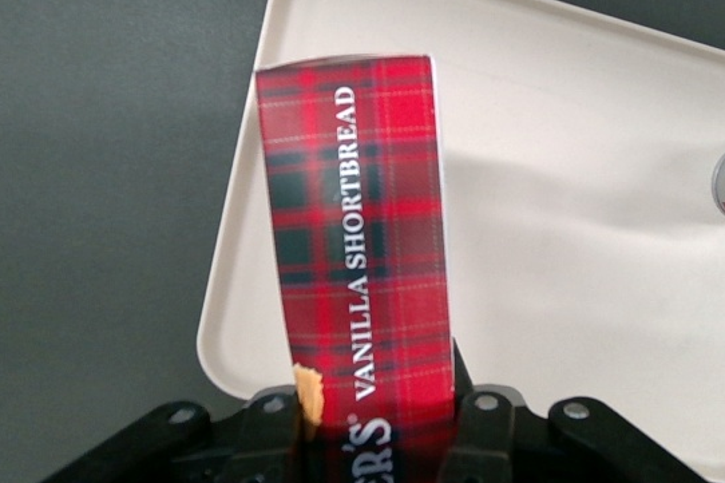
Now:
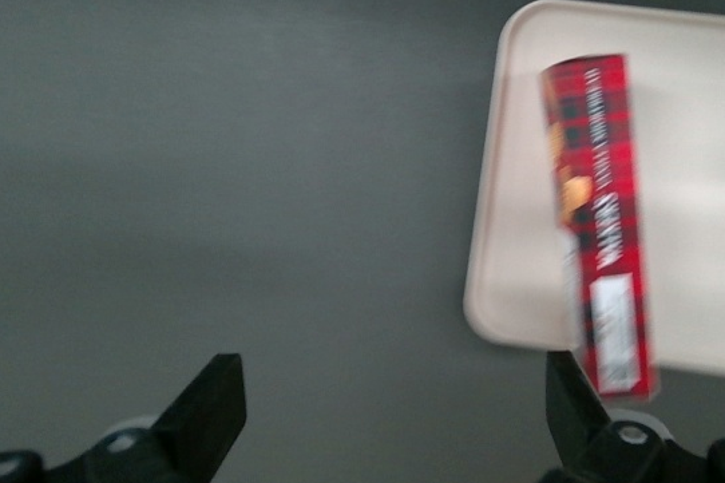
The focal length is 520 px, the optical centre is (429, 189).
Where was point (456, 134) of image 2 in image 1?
[201, 109]
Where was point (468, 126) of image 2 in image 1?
[219, 100]
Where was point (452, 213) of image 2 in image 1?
[187, 217]
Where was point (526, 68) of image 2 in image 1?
[304, 33]
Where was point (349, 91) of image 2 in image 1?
[46, 26]
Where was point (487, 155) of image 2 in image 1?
[241, 144]
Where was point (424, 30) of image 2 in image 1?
out of view
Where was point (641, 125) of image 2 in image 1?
[446, 128]
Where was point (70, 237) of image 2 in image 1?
out of view
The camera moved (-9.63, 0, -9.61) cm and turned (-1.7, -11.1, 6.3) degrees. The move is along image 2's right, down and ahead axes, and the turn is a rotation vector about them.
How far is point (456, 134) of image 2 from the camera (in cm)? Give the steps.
Match in image 1: (201, 109)
Lens distortion: small
With the camera's turn undone = (201, 109) rotated by (1.7, 11.1, -6.3) degrees = (305, 117)
Disparity in x = 305 - 456 = -151 px
Pixels from centre = 305 - 429 = -124 px
Depth = (focal length × move right - pixels from centre × move ahead) / disparity = (520 × (-9.63) - (-124) × (-9.61)) / (-151) = (-5007.6 - 1191.64) / (-151) = -6199.24 / (-151) = 41.1 cm
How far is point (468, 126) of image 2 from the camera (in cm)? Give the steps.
Match in image 1: (219, 100)
Lens distortion: small
With the camera's turn undone = (219, 100) rotated by (1.7, 11.1, -6.3) degrees = (319, 107)
Disparity in x = 319 - 468 = -149 px
Pixels from centre = 319 - 429 = -110 px
Depth = (focal length × move right - pixels from centre × move ahead) / disparity = (520 × (-9.63) - (-110) × (-9.61)) / (-149) = (-5007.6 - 1057.1) / (-149) = -6064.7 / (-149) = 40.7 cm
